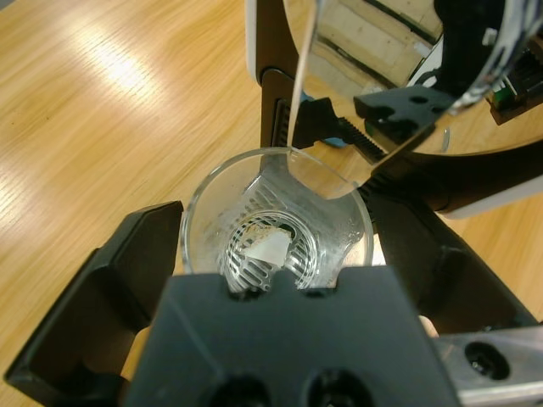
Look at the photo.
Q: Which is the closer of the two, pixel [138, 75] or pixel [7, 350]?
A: pixel [7, 350]
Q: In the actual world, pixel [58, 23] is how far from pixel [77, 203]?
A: approximately 19.1 cm
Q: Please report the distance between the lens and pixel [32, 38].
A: approximately 22.5 cm
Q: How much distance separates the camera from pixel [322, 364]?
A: approximately 4.2 cm
